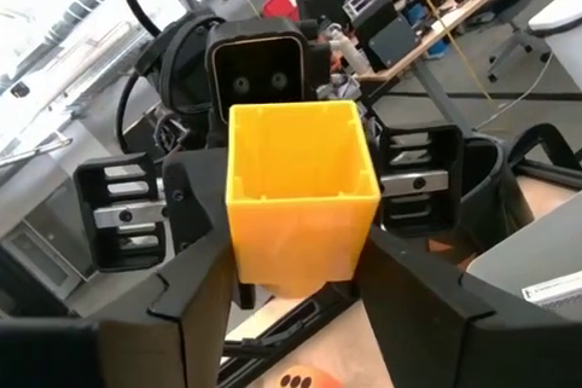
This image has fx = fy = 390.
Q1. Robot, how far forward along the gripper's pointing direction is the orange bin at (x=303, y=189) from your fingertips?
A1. 7 mm

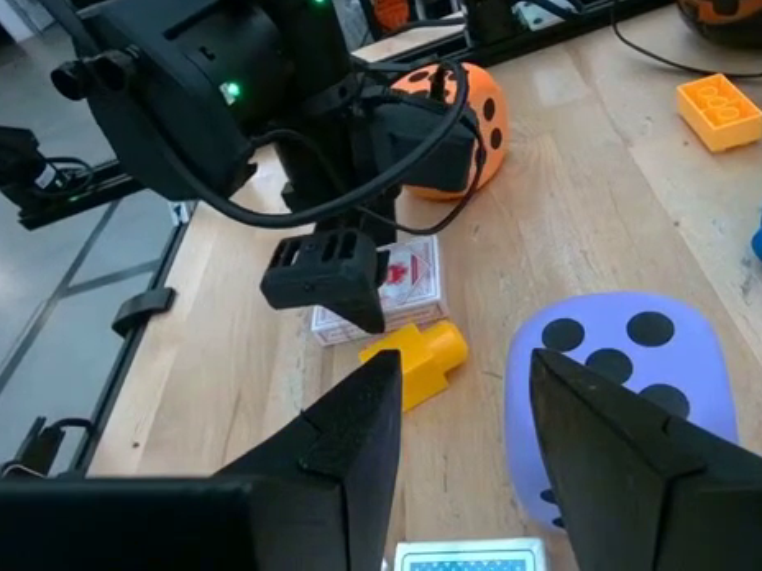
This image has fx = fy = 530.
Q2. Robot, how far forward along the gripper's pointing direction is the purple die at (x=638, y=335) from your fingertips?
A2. 85 mm

